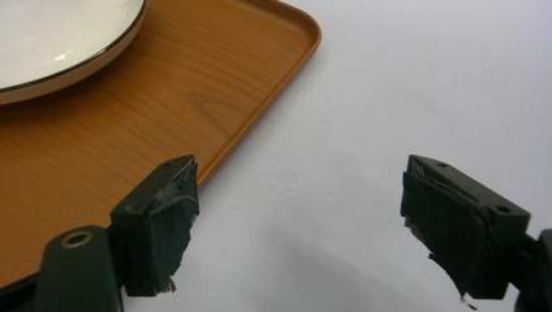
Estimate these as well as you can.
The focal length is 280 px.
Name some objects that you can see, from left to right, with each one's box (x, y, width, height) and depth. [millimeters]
brown wooden tray: [0, 0, 320, 286]; 199 mm
white bowl: [0, 0, 147, 104]; 202 mm

